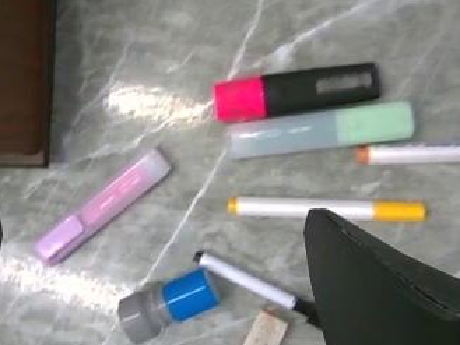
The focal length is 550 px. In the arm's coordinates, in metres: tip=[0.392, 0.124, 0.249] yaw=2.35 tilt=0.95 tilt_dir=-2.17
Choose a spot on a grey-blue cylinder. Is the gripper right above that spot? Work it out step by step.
Grey-blue cylinder: pixel (168, 305)
Where the gripper would land: (252, 195)
Offset right in the picture ≈ -0.052 m
Offset up in the picture ≈ -0.071 m
Picture right, in the arm's axes = (cos(yaw), sin(yaw)) = (cos(2.35), sin(2.35)) = (-0.703, 0.711)
Picture up, in the arm's axes = (-sin(yaw), cos(yaw)) = (-0.711, -0.703)
Move = offset right × picture right + offset up × picture up = -0.052 × (-0.703, 0.711) + (-0.071) × (-0.711, -0.703) = (0.087, 0.013) m
Target = tip + move = (0.392, 0.124) + (0.087, 0.013) = (0.479, 0.137) m
Length of the move = √(0.087² + 0.013²) = 0.088 m
Lined up (within 0.02 m)? 0.088 ≥ 0.02, so no
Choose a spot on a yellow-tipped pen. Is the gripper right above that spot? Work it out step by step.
Yellow-tipped pen: pixel (284, 208)
Where the gripper would land: (252, 195)
Offset right in the picture ≈ 0.021 m
Offset up in the picture ≈ -0.008 m
Picture right, in the arm's axes = (cos(yaw), sin(yaw)) = (cos(2.35), sin(2.35)) = (-0.703, 0.711)
Picture up, in the arm's axes = (-sin(yaw), cos(yaw)) = (-0.711, -0.703)
Move = offset right × picture right + offset up × picture up = 0.021 × (-0.703, 0.711) + (-0.008) × (-0.711, -0.703) = (-0.009, 0.021) m
Target = tip + move = (0.392, 0.124) + (-0.009, 0.021) = (0.383, 0.145) m
Length of the move = √((-0.009)² + 0.021²) = 0.023 m
Lined up (within 0.02 m)? 0.023 ≥ 0.02, so no
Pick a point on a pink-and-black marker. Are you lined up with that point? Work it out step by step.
Pink-and-black marker: pixel (297, 91)
Where the gripper would land: (252, 195)
Offset right in the picture ≈ 0.031 m
Offset up in the picture ≈ 0.067 m
Picture right, in the arm's axes = (cos(yaw), sin(yaw)) = (cos(2.35), sin(2.35)) = (-0.703, 0.711)
Picture up, in the arm's axes = (-sin(yaw), cos(yaw)) = (-0.711, -0.703)
Move = offset right × picture right + offset up × picture up = 0.031 × (-0.703, 0.711) + 0.067 × (-0.711, -0.703) = (-0.069, -0.025) m
Target = tip + move = (0.392, 0.124) + (-0.069, -0.025) = (0.323, 0.099) m
Length of the move = √((-0.069)² + (-0.025)²) = 0.073 m
Lined up (within 0.02 m)? 0.073 ≥ 0.02, so no
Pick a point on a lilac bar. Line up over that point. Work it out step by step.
Lilac bar: pixel (104, 206)
Where the gripper would land: (252, 195)
Offset right in the picture ≈ -0.102 m
Offset up in the picture ≈ -0.008 m
Picture right, in the arm's axes = (cos(yaw), sin(yaw)) = (cos(2.35), sin(2.35)) = (-0.703, 0.711)
Picture up, in the arm's axes = (-sin(yaw), cos(yaw)) = (-0.711, -0.703)
Move = offset right × picture right + offset up × picture up = -0.102 × (-0.703, 0.711) + (-0.008) × (-0.711, -0.703) = (0.077, -0.067) m
Target = tip + move = (0.392, 0.124) + (0.077, -0.067) = (0.469, 0.057) m
Length of the move = √(0.077² + (-0.067)²) = 0.102 m
Lined up before the move (within 0.02 m)? 0.102 ≥ 0.02, so no
